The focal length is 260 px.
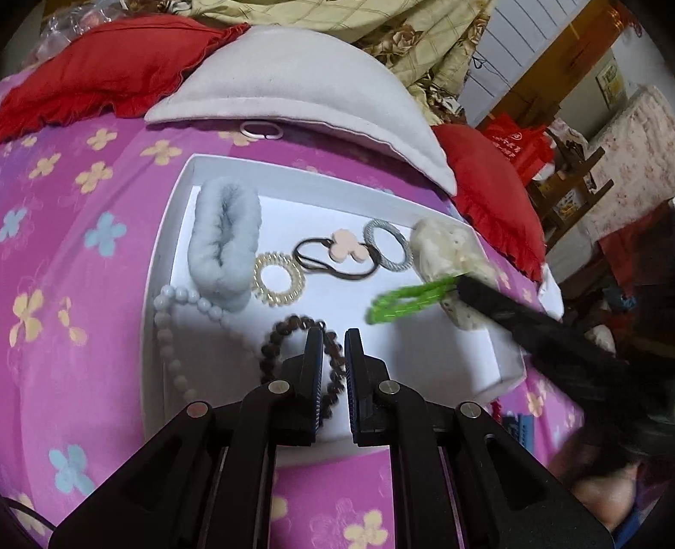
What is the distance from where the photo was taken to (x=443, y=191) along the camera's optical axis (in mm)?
394

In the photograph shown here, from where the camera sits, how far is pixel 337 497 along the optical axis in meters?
0.128

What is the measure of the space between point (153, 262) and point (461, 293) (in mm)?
175

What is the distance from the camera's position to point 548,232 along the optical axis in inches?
43.12

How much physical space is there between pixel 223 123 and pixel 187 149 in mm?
64

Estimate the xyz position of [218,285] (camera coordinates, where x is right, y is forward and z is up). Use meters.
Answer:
(-0.063, 0.131, -0.006)

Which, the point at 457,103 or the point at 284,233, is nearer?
the point at 284,233

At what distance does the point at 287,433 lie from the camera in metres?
0.064

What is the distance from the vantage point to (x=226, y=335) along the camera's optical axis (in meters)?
0.153

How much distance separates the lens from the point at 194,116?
0.208 metres

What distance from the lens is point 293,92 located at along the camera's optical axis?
0.780 feet

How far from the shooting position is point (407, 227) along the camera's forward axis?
29.5cm

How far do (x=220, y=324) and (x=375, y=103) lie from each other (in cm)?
29.6

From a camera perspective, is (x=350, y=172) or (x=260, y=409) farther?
(x=350, y=172)

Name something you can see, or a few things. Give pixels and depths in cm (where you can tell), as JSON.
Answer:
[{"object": "brown bead bracelet", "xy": [289, 337]}, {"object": "green bead bracelet", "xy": [405, 301]}, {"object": "white tray", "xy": [422, 367], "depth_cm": 21.0}]

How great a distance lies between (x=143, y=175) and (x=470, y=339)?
36.3 centimetres

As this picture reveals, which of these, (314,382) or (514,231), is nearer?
(314,382)

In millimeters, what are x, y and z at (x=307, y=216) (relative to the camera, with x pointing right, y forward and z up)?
(-27, 235, 52)
